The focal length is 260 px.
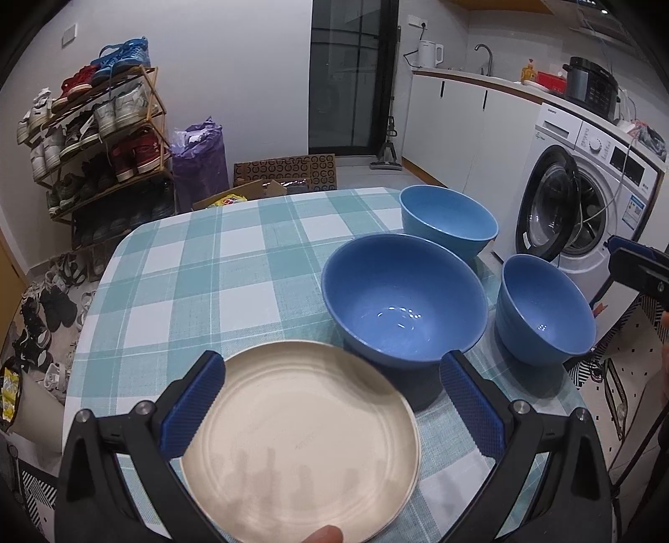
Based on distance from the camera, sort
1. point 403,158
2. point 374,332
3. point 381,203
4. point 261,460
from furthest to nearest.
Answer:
point 403,158, point 381,203, point 374,332, point 261,460

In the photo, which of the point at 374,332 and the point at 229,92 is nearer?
the point at 374,332

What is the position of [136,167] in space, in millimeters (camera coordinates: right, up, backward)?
(-753, 422, -700)

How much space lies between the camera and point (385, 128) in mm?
1729

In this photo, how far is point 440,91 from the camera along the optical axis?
1.27 meters

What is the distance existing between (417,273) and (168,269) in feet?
1.25

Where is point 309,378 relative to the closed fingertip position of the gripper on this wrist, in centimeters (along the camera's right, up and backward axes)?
(-2.3, -6.5, -10.8)

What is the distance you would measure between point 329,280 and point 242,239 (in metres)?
0.24

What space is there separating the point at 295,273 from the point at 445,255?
0.21m

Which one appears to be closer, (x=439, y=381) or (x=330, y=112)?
(x=439, y=381)

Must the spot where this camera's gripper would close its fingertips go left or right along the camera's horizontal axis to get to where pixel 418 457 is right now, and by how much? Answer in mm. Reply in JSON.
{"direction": "right", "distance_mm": 71}

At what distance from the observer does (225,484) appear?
152 millimetres

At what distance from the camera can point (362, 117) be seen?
1.69 metres

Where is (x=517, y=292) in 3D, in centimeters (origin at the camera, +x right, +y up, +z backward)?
(26.7, -2.2, -30.2)

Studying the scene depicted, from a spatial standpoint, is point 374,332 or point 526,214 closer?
point 374,332

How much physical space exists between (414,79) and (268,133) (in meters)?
1.33

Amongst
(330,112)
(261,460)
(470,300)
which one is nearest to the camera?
(261,460)

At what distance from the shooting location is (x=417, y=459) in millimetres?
163

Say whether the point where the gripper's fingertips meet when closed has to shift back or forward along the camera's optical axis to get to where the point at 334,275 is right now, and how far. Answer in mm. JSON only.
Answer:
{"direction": "forward", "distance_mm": 130}

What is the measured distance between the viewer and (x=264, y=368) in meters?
0.23

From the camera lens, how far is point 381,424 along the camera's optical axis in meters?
0.21

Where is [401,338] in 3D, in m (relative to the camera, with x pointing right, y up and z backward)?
(0.078, -0.070, -0.281)

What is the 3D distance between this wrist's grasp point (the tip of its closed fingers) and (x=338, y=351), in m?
0.11

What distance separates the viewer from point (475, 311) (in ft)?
0.76

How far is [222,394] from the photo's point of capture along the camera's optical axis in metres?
0.21

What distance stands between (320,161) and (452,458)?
1.24m

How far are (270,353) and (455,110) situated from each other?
1709 millimetres
